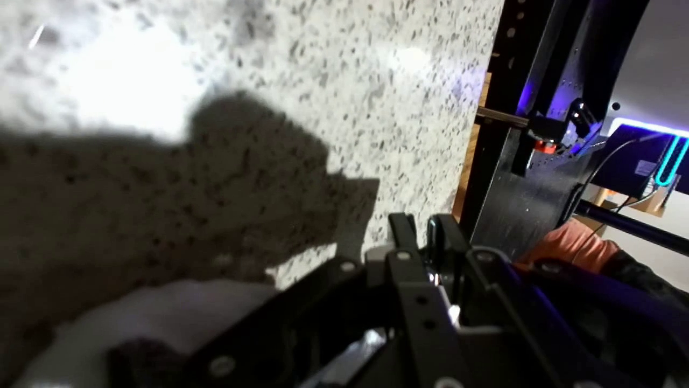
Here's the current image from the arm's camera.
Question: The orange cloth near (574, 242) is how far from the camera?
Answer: 129.8 centimetres.

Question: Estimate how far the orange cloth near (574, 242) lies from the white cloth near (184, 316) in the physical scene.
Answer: 143.1 centimetres.

